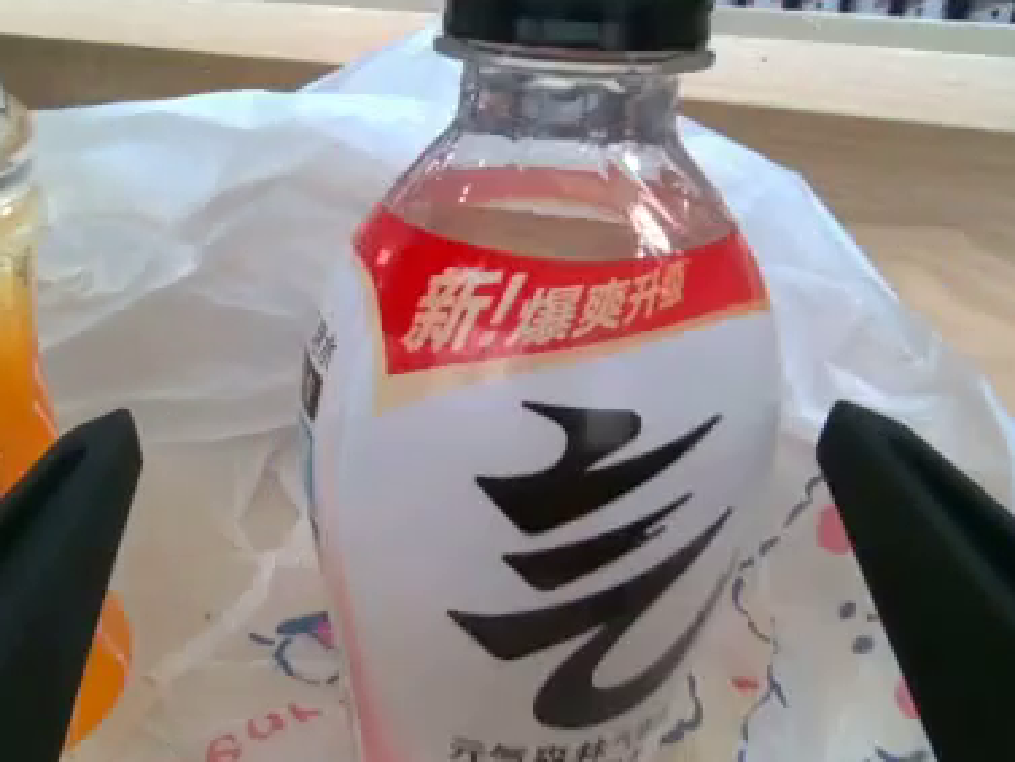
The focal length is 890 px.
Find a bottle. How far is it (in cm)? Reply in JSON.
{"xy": [542, 389], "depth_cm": 9.4}
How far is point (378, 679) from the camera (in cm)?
12.3
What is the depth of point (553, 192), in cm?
9.6
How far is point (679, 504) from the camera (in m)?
0.103
